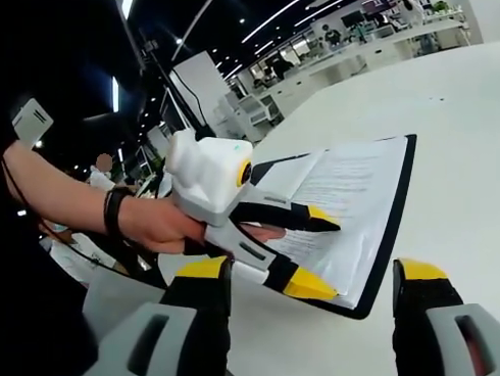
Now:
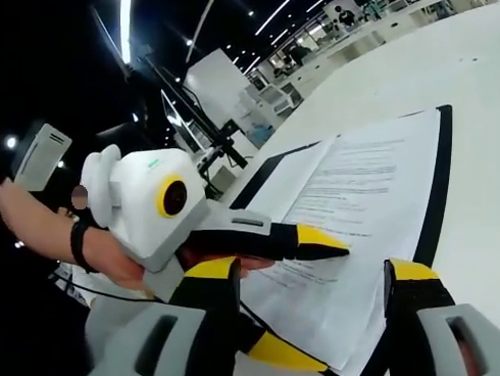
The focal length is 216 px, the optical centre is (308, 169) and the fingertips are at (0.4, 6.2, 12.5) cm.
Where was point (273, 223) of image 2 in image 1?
[292, 202]
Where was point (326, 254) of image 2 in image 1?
[325, 228]
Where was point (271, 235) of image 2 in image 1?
[292, 210]
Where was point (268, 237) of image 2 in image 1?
[290, 211]
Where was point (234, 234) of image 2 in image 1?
[266, 207]
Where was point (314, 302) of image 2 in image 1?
[317, 261]
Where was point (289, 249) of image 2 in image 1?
[302, 222]
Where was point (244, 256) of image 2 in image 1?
[266, 228]
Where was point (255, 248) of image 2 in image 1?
[278, 219]
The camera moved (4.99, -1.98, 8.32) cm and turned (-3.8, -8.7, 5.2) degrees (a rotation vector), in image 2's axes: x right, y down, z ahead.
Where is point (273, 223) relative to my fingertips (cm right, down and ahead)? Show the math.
Match in image 1: (292, 202)
Lens distortion: small
With the camera's turn undone = (292, 202) rotated by (3.8, 8.7, -5.2) degrees = (327, 187)
Parallax in x = 327 - 273 = 54 px
Pixels from centre = 327 - 308 = 19 px
Depth = (focal length · move right - pixels from centre · move ahead) / parallax = (216 · 4.99 - 19 · 8.32) / 54 = (1077.84 - 158.08) / 54 = 919.76 / 54 = 17.0 cm
Right of the camera = (x - centre x) · depth / focal length = (273 - 308) · 17.0 / 216 = -2.8 cm
Down from the camera = (y - centre y) · depth / focal length = (223 - 169) · 17.0 / 216 = 4.2 cm
From the fingertips = (right, down, depth) - fingertips = (-2.8, 4.2, 17.0) - (0.4, 6.2, 12.5) = (-3.2, -2.0, 4.5) cm
Would the fingertips close on that exact spot? no
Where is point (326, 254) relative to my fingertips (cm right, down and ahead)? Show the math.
Match in image 1: (325, 228)
Lens distortion: small
With the camera's turn undone = (325, 228) rotated by (3.8, 8.7, -5.2) degrees = (363, 211)
Parallax in y = 211 - 254 = -43 px
Pixels from centre = 211 - 169 = 42 px
Depth = (focal length · move down - pixels from centre · move ahead) / parallax = (216 · (-1.98) - 42 · 8.32) / (-43) = (-427.68 - 349.44) / (-43) = -777.12 / (-43) = 18.1 cm
Right of the camera ≈ 1.6 cm
Down from the camera ≈ 7.6 cm
From the fingertips = (right, down, depth) - fingertips = (1.6, 7.6, 18.1) - (0.4, 6.2, 12.5) = (1.2, 1.4, 5.6) cm
Would the fingertips close on that exact spot? no
